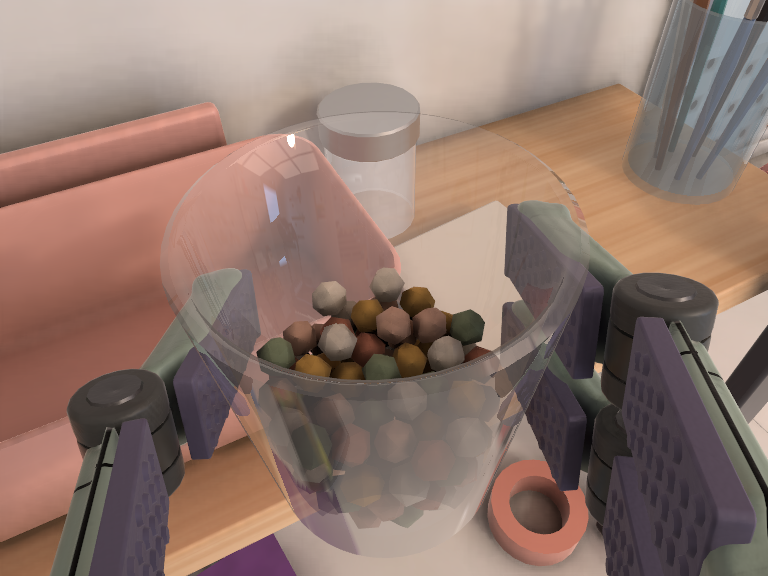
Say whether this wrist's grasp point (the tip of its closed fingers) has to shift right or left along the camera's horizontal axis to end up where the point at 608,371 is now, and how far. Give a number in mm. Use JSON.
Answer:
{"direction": "right", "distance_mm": 38}

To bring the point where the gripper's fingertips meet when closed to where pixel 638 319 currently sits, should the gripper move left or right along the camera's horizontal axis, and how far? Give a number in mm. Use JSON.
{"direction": "right", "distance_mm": 37}

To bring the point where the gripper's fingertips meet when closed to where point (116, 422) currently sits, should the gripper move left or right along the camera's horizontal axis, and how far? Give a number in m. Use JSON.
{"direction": "left", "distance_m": 0.040}

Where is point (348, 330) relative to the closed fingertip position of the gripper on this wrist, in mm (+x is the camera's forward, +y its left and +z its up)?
(-4, 7, -1)

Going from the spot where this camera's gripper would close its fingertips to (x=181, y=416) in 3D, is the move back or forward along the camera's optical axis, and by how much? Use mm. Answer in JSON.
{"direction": "back", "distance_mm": 29}

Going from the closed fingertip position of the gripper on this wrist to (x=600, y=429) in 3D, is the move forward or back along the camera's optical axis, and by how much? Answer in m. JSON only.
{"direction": "back", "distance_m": 0.030}

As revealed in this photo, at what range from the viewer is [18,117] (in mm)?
306

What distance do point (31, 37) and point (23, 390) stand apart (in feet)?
0.583

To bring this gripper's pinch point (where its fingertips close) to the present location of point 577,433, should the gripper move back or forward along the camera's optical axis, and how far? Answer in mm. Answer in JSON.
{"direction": "back", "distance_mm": 25}

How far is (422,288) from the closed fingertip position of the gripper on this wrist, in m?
0.015

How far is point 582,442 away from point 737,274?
297mm

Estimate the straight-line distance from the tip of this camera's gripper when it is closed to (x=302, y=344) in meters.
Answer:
0.019

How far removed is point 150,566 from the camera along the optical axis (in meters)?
0.074

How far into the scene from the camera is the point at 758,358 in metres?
0.371

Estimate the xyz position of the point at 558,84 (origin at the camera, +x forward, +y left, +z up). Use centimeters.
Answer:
(47.3, -14.4, 16.8)

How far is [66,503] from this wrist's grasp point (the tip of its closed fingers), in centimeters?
19.1

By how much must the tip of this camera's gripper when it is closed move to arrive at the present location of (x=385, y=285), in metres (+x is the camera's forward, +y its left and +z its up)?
(0.004, -0.001, 0.009)

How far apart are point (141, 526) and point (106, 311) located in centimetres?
28.3

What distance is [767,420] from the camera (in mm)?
676

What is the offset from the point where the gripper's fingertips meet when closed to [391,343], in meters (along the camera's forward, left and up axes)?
(0.006, -0.002, -0.005)
